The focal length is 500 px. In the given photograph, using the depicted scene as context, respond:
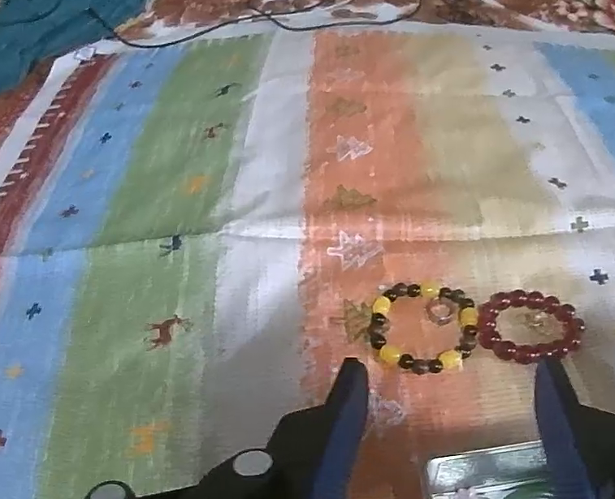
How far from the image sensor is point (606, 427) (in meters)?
0.081

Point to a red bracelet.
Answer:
(526, 296)

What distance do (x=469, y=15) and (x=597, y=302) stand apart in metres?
0.554

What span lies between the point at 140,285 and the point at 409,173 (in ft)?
0.824

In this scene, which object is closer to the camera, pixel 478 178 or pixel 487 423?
pixel 487 423

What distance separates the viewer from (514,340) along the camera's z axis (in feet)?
1.036

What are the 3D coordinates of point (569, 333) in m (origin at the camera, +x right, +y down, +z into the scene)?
(0.181, 0.061, 0.311)

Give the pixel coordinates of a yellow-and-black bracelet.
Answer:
(390,355)

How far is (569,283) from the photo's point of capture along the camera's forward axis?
1.118ft

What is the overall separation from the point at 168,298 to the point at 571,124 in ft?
1.453

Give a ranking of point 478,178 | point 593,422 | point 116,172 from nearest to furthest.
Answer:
point 593,422 → point 478,178 → point 116,172

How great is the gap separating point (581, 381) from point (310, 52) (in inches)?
19.73

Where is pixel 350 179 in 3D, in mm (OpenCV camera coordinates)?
(37, -62, 440)

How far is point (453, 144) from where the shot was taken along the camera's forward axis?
0.465 metres

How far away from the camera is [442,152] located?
45.8cm

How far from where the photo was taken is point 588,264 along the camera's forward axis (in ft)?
1.145

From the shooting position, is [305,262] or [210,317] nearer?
[210,317]

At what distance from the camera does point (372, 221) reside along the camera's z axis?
402mm

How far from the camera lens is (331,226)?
40.1 centimetres
